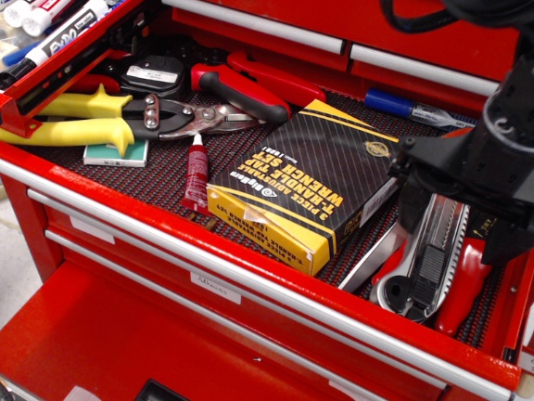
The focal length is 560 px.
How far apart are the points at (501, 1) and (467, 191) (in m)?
0.183
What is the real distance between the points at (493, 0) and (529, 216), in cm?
18.9
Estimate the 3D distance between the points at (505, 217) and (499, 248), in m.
0.021
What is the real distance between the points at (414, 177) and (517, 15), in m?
0.171
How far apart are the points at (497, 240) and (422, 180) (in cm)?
6.2
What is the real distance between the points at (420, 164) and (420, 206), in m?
0.027
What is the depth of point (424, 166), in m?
0.325
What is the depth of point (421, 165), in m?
0.326
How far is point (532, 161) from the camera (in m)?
0.275
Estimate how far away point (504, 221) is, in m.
0.339
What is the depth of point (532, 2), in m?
0.160
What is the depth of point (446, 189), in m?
0.329
